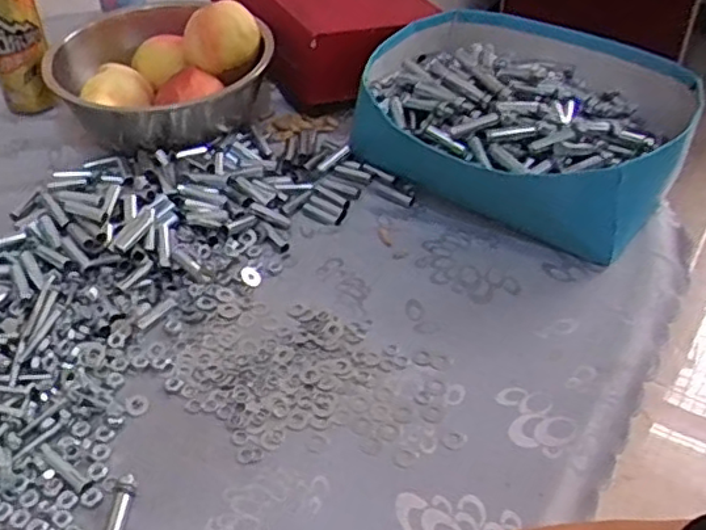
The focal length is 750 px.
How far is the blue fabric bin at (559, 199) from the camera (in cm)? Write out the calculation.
Edges: (372, 51), (674, 182)
Physical size: about 32.1 cm
Apparent size = sqrt((674 - 372)^2 + (182 - 51)^2) = 329 px
Depth = focal length * physical size / apparent size = 750 * 32.1 / 329 = 73.2 cm
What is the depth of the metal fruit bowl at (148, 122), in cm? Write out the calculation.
Edges: (40, 70), (275, 49)
Physical size: about 25.1 cm
Apparent size = sqrt((275 - 40)^2 + (70 - 49)^2) = 236 px
Depth = focal length * physical size / apparent size = 750 * 25.1 / 236 = 79.8 cm
